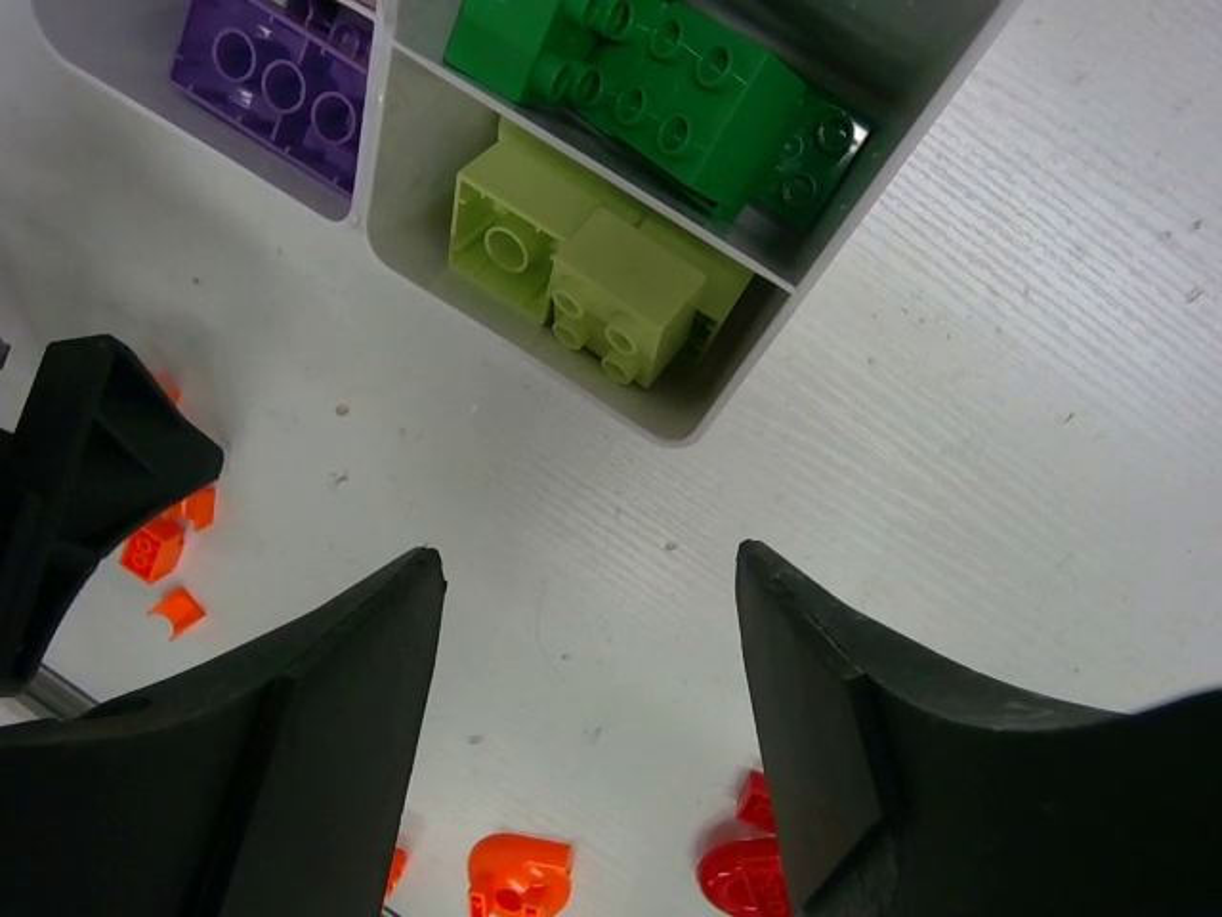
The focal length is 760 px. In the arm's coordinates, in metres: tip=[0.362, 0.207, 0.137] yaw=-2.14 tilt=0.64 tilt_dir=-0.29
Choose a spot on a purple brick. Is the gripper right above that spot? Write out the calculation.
Purple brick: at (270, 67)
Going straight down, the gripper lands at: (667, 437)
Error right in the image ≈ -0.098 m
Error up in the image ≈ 0.109 m
Image right, in the arm's axes = (cos(yaw), sin(yaw)) = (cos(-2.14), sin(-2.14)) = (-0.539, -0.842)
Image up, in the arm's axes = (-sin(yaw), cos(yaw)) = (0.842, -0.539)
Move = error right × image right + error up × image up = -0.098 × (-0.539, -0.842) + 0.109 × (0.842, -0.539) = (0.145, 0.024) m
Goal = tip + move = (0.362, 0.207) + (0.145, 0.024) = (0.507, 0.231) m
Distance to move = √(0.145² + 0.024²) = 0.147 m
Lined up (within 0.02 m)? 0.147 ≥ 0.02, so no
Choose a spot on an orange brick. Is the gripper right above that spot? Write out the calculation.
Orange brick: at (155, 549)
Going straight down, the gripper lands at: (667, 437)
Error right in the image ≈ -0.206 m
Error up in the image ≈ -0.050 m
Image right, in the arm's axes = (cos(yaw), sin(yaw)) = (cos(-2.14), sin(-2.14)) = (-0.539, -0.842)
Image up, in the arm's axes = (-sin(yaw), cos(yaw)) = (0.842, -0.539)
Move = error right × image right + error up × image up = -0.206 × (-0.539, -0.842) + (-0.050) × (0.842, -0.539) = (0.069, 0.200) m
Goal = tip + move = (0.362, 0.207) + (0.069, 0.200) = (0.431, 0.407) m
Distance to move = √(0.069² + 0.200²) = 0.212 m
Lined up (within 0.02 m)? 0.212 ≥ 0.02, so no
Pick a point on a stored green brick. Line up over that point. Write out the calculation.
Stored green brick: at (825, 142)
Going straight down, the gripper lands at: (667, 437)
Error right in the image ≈ 0.045 m
Error up in the image ≈ 0.086 m
Image right, in the arm's axes = (cos(yaw), sin(yaw)) = (cos(-2.14), sin(-2.14)) = (-0.539, -0.842)
Image up, in the arm's axes = (-sin(yaw), cos(yaw)) = (0.842, -0.539)
Move = error right × image right + error up × image up = 0.045 × (-0.539, -0.842) + 0.086 × (0.842, -0.539) = (0.048, -0.084) m
Goal = tip + move = (0.362, 0.207) + (0.048, -0.084) = (0.410, 0.123) m
Distance to move = √(0.048² + (-0.084)²) = 0.097 m
Lined up before moving (within 0.02 m)? 0.097 ≥ 0.02, so no
